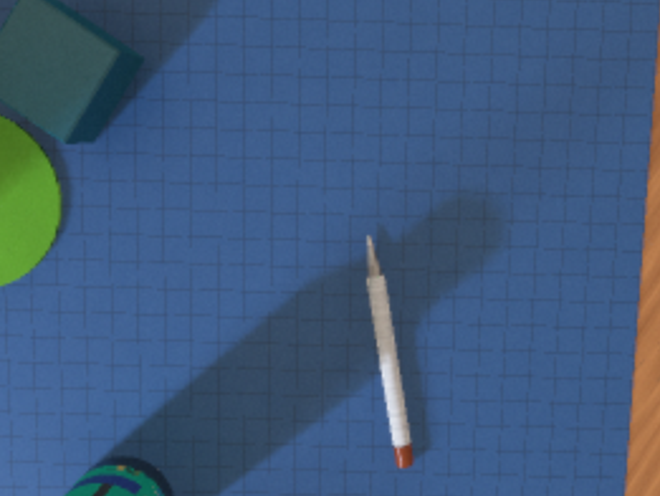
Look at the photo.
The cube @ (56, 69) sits 47.3cm from the camera.
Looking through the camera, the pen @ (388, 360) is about 51.5cm away.
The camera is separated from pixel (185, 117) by 51.8cm.
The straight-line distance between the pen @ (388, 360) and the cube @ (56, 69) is 19.6cm.
